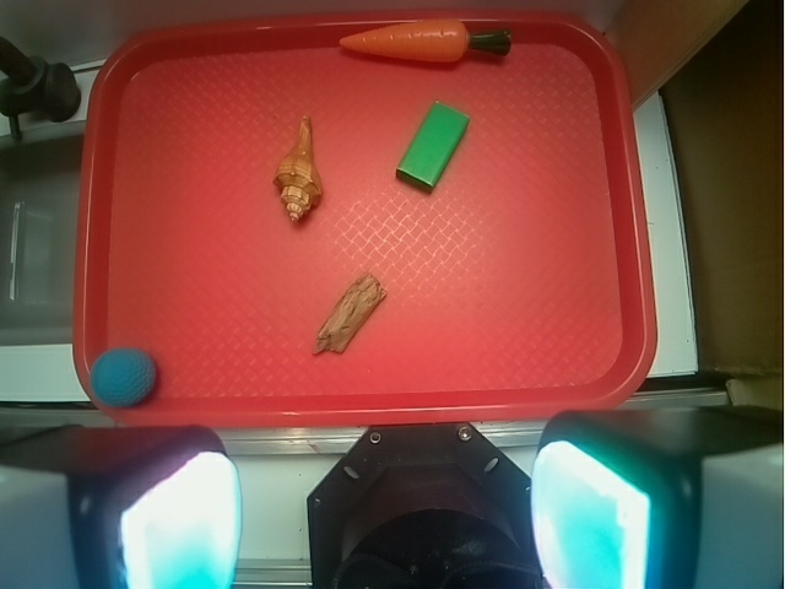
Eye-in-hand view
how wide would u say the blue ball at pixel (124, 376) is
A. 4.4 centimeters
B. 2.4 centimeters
A. 4.4 centimeters
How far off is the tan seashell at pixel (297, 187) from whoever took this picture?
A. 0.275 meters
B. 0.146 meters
A. 0.275 meters
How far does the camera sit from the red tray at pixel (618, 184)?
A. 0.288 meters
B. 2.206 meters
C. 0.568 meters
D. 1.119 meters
A. 0.288 meters
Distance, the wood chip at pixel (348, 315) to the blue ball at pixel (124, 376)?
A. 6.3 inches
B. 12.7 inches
A. 6.3 inches
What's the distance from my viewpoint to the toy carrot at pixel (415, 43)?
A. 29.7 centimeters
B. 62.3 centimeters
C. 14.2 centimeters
A. 29.7 centimeters
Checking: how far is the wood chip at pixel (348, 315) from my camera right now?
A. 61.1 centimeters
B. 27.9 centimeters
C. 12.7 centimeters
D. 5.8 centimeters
B. 27.9 centimeters
